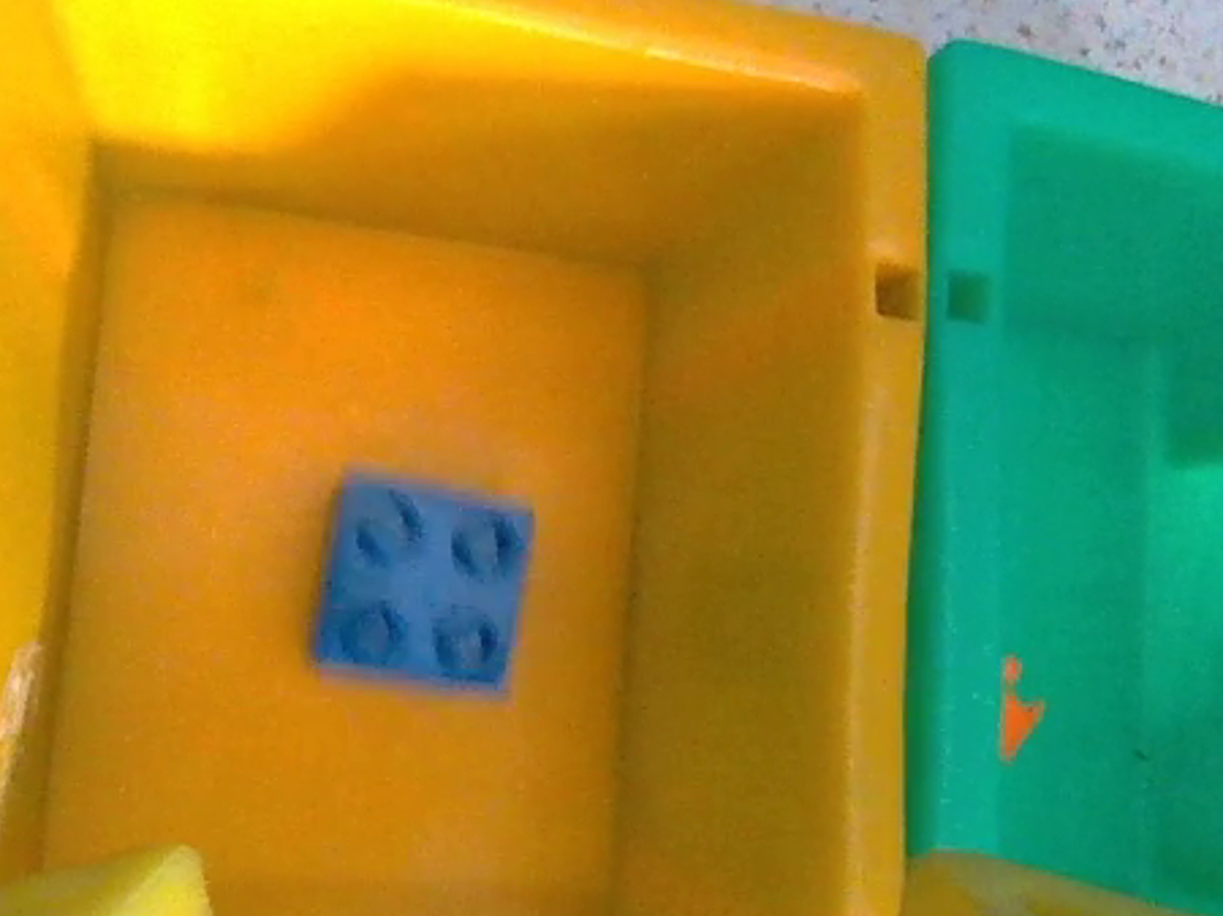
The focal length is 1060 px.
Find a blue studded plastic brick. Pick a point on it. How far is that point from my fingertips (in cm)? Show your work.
Where the fingertips would meet: pixel (552, 903), depth ≈ 9.3 cm
Blue studded plastic brick: pixel (425, 577), depth ≈ 18.2 cm
Forward = object depth − fingertip depth = 18.2 − 9.3 = 8.9 cm
Right of the fingertips ≈ -2.1 cm
Down from the fingertips ≈ -2.4 cm
Total distance = √(forward² + right² + down²) = √(8.9² + (-2.1)² + (-2.4)²) = 9.5 cm
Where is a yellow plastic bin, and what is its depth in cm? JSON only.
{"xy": [756, 547], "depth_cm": 15.2}
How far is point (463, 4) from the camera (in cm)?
12.1
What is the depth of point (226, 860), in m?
0.18
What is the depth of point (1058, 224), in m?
0.17
